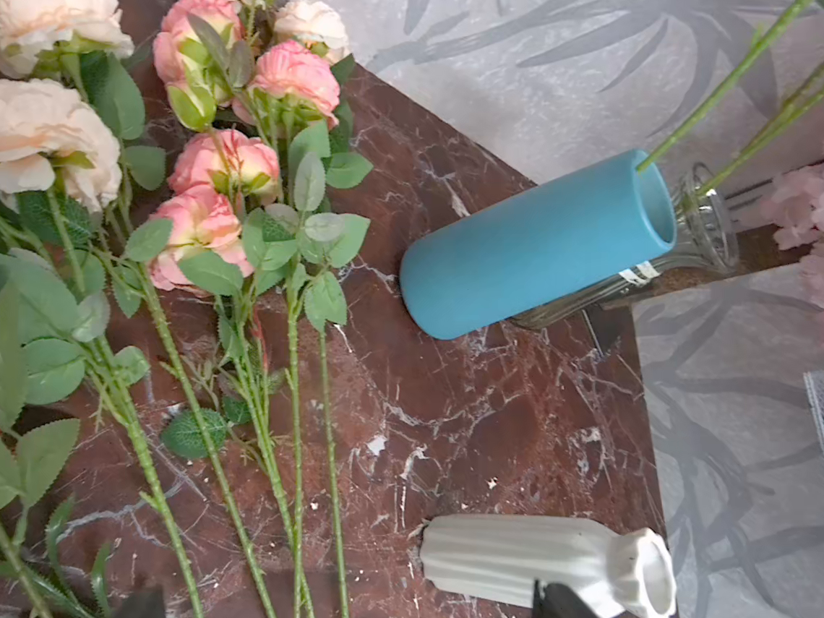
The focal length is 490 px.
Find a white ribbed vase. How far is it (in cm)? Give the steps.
Location: (486, 556)
Opposite edges: (423, 541), (674, 581)
Apparent size = √((674 − 423)² + (581 − 541)²) = 254 px
Physical size ≈ 18.0 cm
Distance from the camera = focal length × physical size / apparent size = 490 × 18.0 / 254 = 34.7 cm
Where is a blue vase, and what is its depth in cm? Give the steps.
Location: (592, 222)
Opposite edges: (516, 195), (557, 298)
Apparent size = √((557 − 516)² + (298 − 195)²) = 111 px
Physical size ≈ 8.3 cm
Distance from the camera = focal length × physical size / apparent size = 490 × 8.3 / 111 = 36.6 cm
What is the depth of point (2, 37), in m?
0.271
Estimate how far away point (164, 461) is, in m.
0.310
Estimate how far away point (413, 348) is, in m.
0.474
